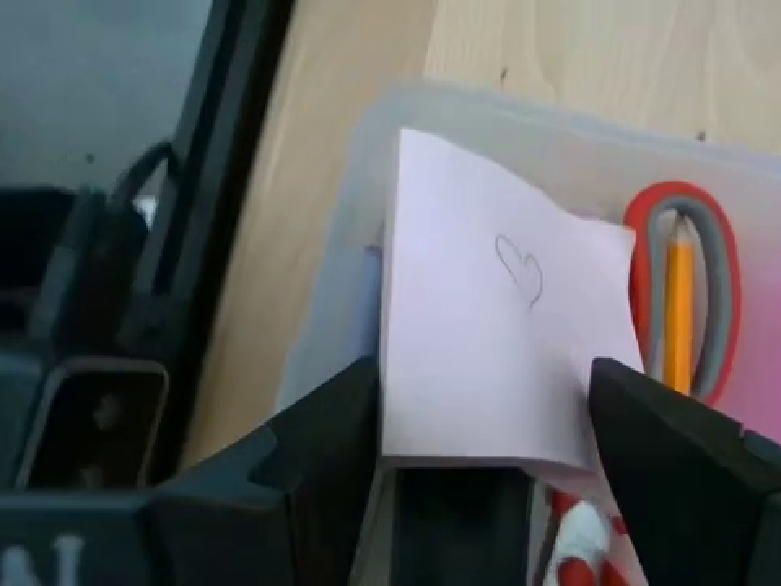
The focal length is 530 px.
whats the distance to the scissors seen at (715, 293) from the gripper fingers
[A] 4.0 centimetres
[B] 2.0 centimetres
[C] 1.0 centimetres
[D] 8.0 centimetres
D
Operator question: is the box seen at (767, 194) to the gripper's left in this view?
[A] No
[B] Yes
A
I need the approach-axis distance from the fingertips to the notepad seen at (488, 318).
0.7 centimetres
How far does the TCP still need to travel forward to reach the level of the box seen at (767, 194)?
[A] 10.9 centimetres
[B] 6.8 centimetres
B
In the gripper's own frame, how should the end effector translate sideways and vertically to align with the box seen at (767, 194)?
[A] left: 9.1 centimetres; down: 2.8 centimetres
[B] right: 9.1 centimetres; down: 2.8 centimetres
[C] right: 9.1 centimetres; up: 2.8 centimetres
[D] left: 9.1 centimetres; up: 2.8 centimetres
C
